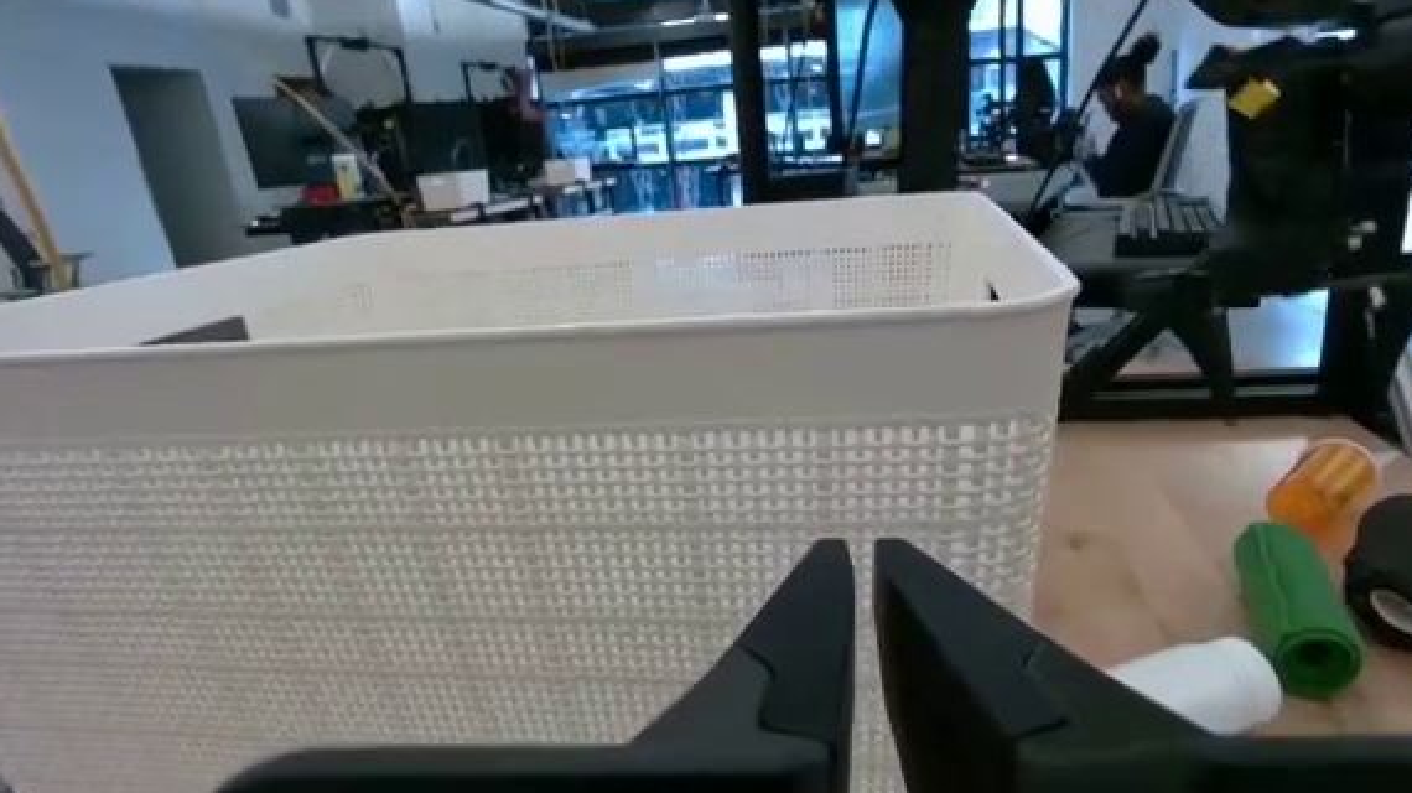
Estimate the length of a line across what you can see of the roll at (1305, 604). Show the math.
Actual span: about 4.1 cm
Opposite edges: (1254, 629), (1334, 590)
Span in the image = sqrt((1334 - 1254)^2 + (629 - 590)^2) = 89 px
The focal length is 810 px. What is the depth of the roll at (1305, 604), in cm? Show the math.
Depth = focal length * actual span / span in the image = 810 * 4.1 / 89 = 37.3 cm
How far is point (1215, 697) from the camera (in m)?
0.314
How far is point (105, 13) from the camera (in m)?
4.416
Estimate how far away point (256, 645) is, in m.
0.216
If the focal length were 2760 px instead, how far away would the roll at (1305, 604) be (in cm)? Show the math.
Depth = focal length * actual span / span in the image = 2760 * 4.1 / 89 = 127.1 cm
